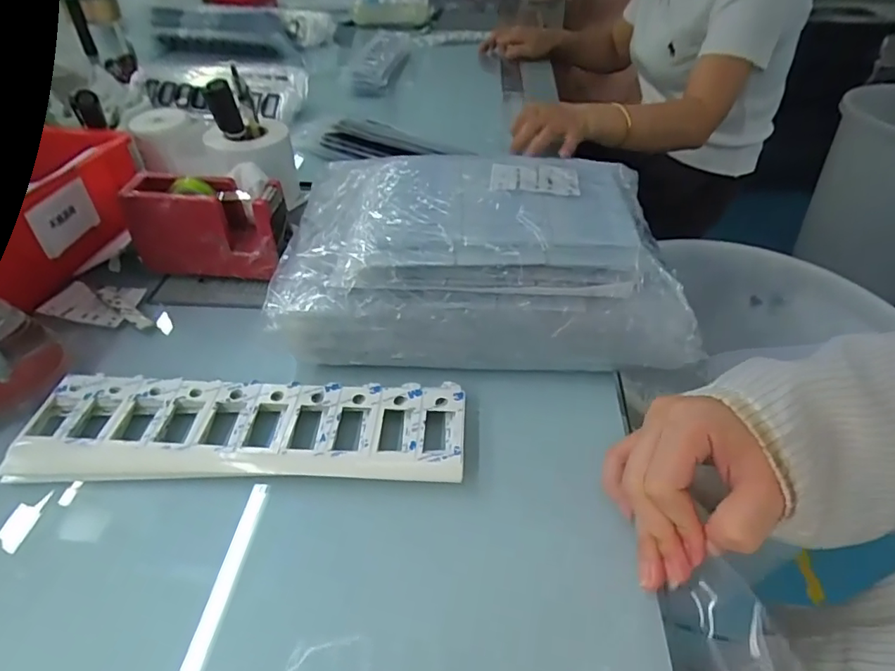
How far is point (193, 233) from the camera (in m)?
0.452
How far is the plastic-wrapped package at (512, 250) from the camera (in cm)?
42.9
